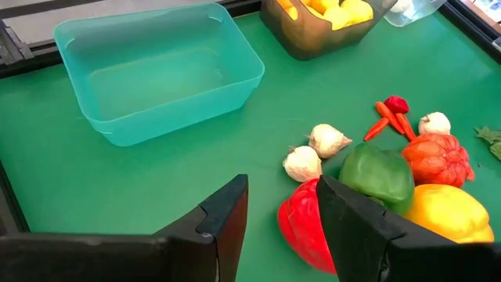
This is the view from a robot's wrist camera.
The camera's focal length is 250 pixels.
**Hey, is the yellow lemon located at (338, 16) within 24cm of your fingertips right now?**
No

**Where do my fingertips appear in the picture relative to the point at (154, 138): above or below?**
Below

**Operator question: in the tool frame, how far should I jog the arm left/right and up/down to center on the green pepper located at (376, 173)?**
Right 11.7cm, then down 6.2cm

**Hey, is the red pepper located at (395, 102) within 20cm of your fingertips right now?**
No

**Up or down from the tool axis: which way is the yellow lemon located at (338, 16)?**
Up

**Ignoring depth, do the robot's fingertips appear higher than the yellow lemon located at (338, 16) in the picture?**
No

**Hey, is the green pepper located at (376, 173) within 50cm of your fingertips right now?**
Yes

